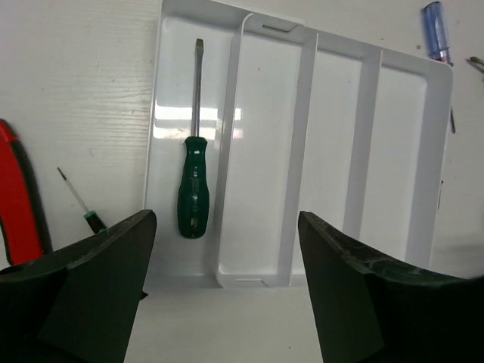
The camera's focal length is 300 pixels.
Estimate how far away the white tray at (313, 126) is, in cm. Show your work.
Real size ≈ 26.9 cm
Opposite edges: (284, 285), (308, 28)
Size in the image = sqrt((308 - 284)^2 + (285 - 28)^2) = 258 px
Depth = focal length * real size / size in the image = 300 * 26.9 / 258 = 31.3 cm
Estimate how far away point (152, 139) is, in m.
0.291
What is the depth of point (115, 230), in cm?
11.3
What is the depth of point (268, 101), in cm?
32.0
